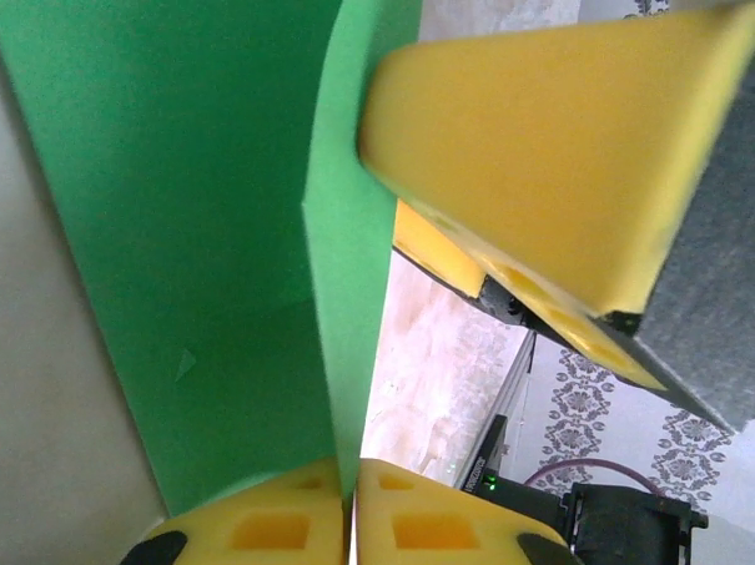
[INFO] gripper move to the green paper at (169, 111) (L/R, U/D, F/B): left by 2.5 cm, up by 6.6 cm, forward by 0.1 cm
